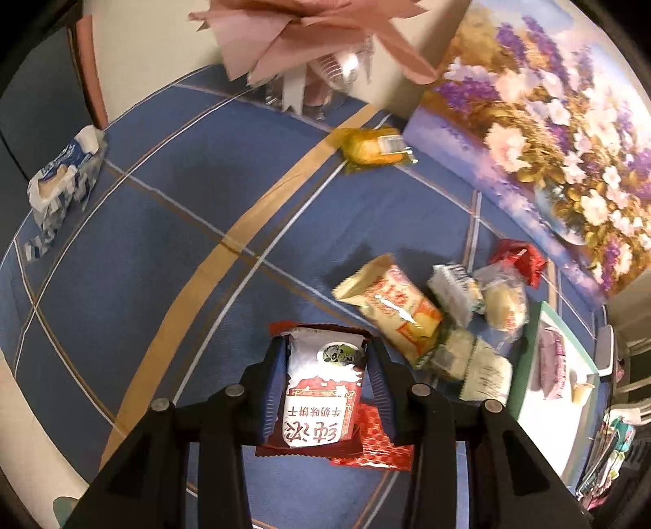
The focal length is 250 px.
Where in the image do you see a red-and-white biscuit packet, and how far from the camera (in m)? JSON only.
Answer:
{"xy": [321, 391], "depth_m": 0.113}

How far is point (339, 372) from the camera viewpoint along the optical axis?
0.115 meters

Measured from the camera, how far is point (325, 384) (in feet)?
0.373

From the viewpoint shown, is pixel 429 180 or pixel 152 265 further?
pixel 429 180

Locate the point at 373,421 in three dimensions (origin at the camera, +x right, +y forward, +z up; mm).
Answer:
(39, 173, -113)

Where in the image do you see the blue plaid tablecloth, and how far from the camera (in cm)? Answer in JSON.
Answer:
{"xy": [162, 244], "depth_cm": 20.7}

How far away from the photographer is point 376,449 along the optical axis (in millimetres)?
161

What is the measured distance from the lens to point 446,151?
321 millimetres

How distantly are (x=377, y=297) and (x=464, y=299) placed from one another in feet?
0.273

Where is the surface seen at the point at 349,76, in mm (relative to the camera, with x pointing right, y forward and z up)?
(28, 210, 226)

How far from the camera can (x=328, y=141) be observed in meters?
0.305

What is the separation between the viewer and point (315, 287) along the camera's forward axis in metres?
0.221

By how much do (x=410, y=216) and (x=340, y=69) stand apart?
193mm

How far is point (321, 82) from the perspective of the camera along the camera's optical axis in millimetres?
273

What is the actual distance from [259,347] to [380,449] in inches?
5.09

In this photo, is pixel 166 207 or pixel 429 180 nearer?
pixel 166 207

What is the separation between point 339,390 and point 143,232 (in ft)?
0.790

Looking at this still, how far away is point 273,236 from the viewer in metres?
0.233

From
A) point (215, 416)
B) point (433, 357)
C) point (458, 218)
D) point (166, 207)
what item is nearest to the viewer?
point (215, 416)
